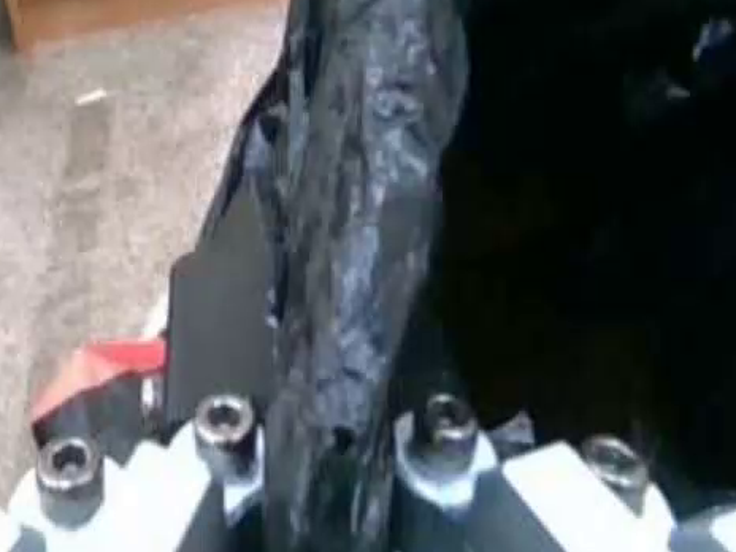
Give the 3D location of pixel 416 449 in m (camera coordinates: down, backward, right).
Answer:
(0.016, -0.098, 0.005)

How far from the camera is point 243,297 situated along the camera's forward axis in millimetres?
114

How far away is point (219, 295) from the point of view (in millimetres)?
115

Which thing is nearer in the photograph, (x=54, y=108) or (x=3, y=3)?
(x=54, y=108)

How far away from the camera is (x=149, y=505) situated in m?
0.081

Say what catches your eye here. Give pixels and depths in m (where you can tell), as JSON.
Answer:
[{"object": "red-and-white carton", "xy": [95, 379]}, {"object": "crinkled liner", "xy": [356, 194], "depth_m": 0.088}]

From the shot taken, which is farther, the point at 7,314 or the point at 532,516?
the point at 7,314

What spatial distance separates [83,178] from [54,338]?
0.600 ft

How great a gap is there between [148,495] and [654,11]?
0.159m

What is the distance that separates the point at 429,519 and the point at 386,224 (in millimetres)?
27

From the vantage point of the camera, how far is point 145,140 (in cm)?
81.1

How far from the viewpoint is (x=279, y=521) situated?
0.085 m

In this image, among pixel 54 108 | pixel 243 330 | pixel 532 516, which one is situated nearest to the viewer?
pixel 532 516

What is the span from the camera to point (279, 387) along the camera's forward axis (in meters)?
0.092

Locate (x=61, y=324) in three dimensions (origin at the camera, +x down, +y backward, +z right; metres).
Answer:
(0.033, -0.649, -0.270)

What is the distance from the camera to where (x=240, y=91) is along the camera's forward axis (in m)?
0.864

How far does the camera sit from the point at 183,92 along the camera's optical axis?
2.834 feet
